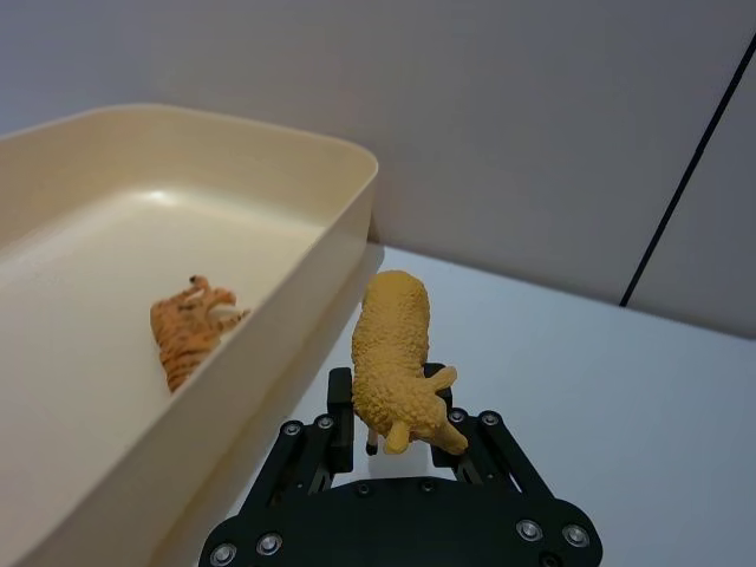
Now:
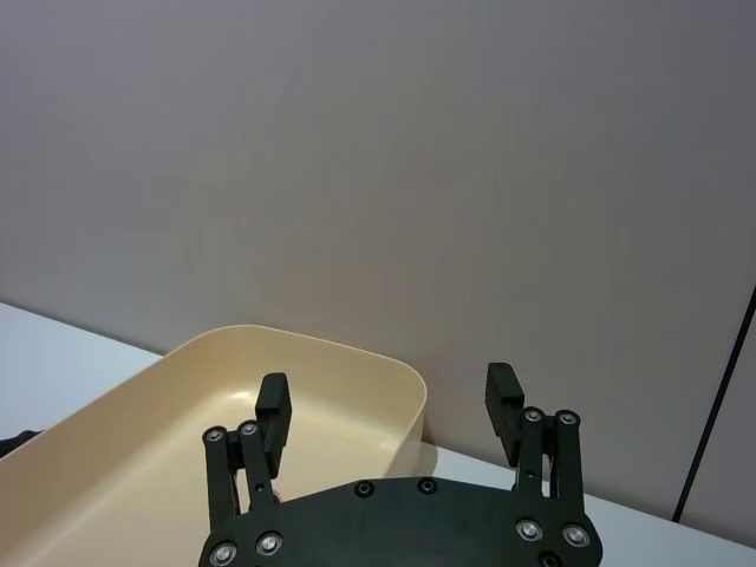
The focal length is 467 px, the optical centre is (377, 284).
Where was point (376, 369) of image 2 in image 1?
[314, 152]
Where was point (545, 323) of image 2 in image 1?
[519, 72]
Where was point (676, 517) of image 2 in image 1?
[623, 302]
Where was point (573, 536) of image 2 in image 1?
on the gripper
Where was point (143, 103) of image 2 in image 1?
out of view
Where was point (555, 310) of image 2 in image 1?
[534, 53]
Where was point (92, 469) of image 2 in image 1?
out of view
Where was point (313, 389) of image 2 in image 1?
[239, 185]
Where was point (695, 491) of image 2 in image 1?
[647, 271]
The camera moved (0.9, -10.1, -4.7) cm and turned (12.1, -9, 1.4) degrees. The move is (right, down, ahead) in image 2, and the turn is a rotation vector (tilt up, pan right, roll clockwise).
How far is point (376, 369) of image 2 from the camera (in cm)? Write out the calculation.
Match in image 1: (314, 152)
Lens distortion: small
Without the rotation = (314, 152) rotated by (-12.1, 9, -1.4) degrees = (387, 255)
Shift in y = 255 - 369 = -114 px
Pixels from centre = 255 - 284 = -29 px
Depth = (focal length × move down - pixels from centre × move ahead) / shift = (467 × (-10.1) - (-29) × (-4.7)) / (-114) = (-4716.7 - 136.3) / (-114) = -4853 / (-114) = 42.6 cm
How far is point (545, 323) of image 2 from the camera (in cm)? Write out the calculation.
Match in image 1: (519, 72)
Lens distortion: small
Without the rotation = (519, 72) rotated by (-12.1, 9, -1.4) degrees = (586, 169)
Shift in y = 169 - 323 = -154 px
Pixels from centre = 169 - 284 = -115 px
Depth = (focal length × move down - pixels from centre × move ahead) / shift = (467 × (-10.1) - (-115) × (-4.7)) / (-154) = (-4716.7 - 540.5) / (-154) = -5257.2 / (-154) = 34.1 cm
